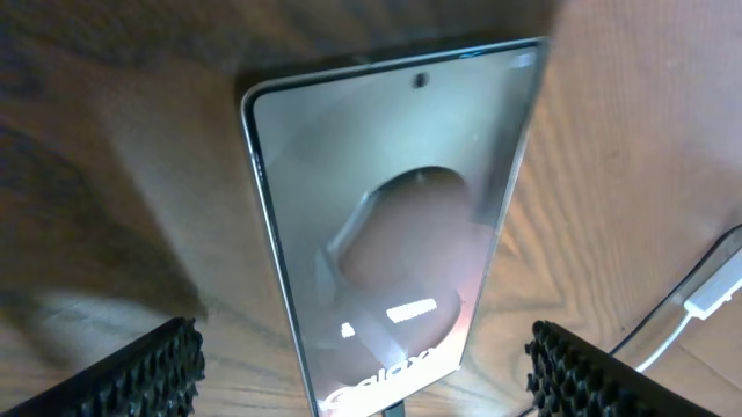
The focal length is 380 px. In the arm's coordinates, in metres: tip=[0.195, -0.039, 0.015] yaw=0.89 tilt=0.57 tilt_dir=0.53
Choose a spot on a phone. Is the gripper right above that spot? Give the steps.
Phone: pixel (385, 139)
Going straight down, the gripper lands at: (332, 285)
Gap right in the image ≈ 0.016 m
Gap up in the image ≈ 0.044 m
Image right, in the arm's axes = (cos(yaw), sin(yaw)) = (cos(0.89), sin(0.89)) = (0.629, 0.777)
Image up, in the arm's axes = (-sin(yaw), cos(yaw)) = (-0.777, 0.629)
Move = gap right · image right + gap up · image up = 0.016 · (0.629, 0.777) + 0.044 · (-0.777, 0.629) = (-0.024, 0.040) m
Target = tip + move = (0.195, -0.039) + (-0.024, 0.040) = (0.171, 0.001) m
Distance to move = √((-0.024)² + 0.040²) = 0.047 m
Lined up (within 0.02 m)? 0.047 ≥ 0.02, so no
